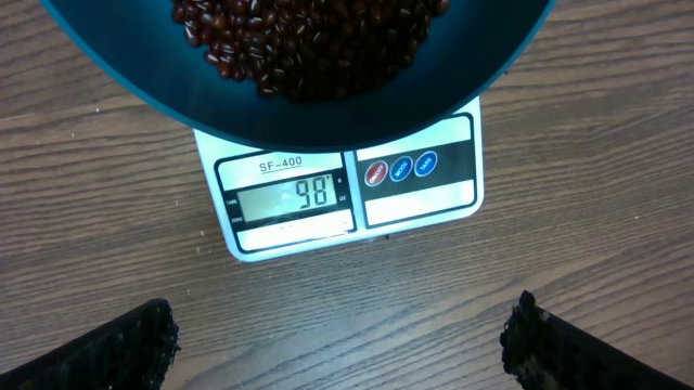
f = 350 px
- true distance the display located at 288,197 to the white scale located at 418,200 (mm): 74
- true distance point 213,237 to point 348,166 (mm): 93
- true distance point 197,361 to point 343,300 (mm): 101
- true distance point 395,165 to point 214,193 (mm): 100
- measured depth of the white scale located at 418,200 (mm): 205
